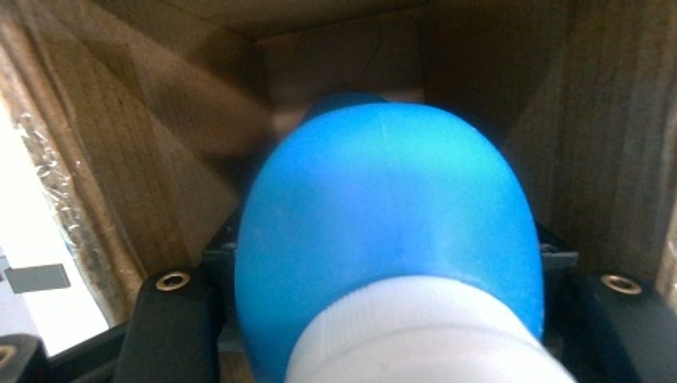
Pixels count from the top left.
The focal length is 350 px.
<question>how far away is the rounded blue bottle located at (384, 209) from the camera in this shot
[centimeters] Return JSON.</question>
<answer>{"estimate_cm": 6.2}</answer>
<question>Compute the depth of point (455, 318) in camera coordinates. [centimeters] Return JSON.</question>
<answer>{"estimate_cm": 5.0}</answer>
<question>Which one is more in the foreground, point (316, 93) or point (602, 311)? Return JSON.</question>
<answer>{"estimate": "point (602, 311)"}</answer>
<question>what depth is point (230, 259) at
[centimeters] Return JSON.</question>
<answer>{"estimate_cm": 8.0}</answer>
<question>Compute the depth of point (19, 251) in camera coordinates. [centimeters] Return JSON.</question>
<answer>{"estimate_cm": 27.4}</answer>
